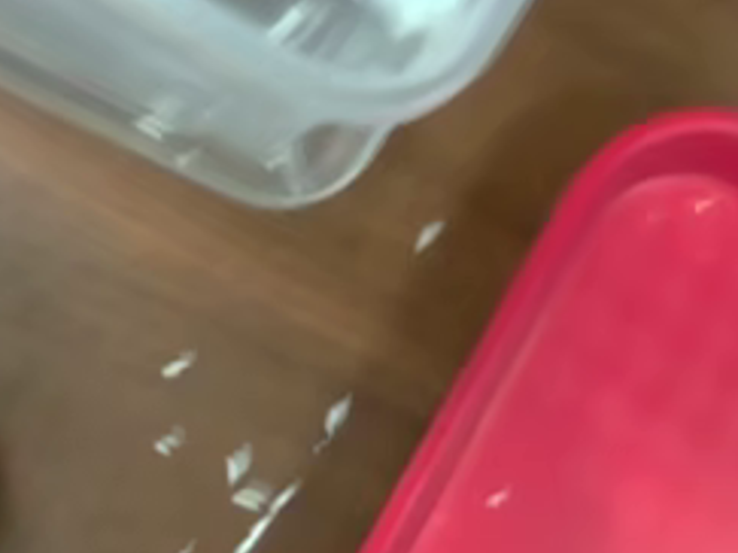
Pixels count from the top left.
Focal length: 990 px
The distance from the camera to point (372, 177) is 0.235 meters.
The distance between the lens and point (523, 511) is 0.238 meters.
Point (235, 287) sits 0.226 meters from the camera.
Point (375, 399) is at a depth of 0.233 meters.
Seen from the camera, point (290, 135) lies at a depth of 0.225 meters.
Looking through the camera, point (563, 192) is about 0.247 meters away.
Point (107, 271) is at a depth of 0.219 meters.
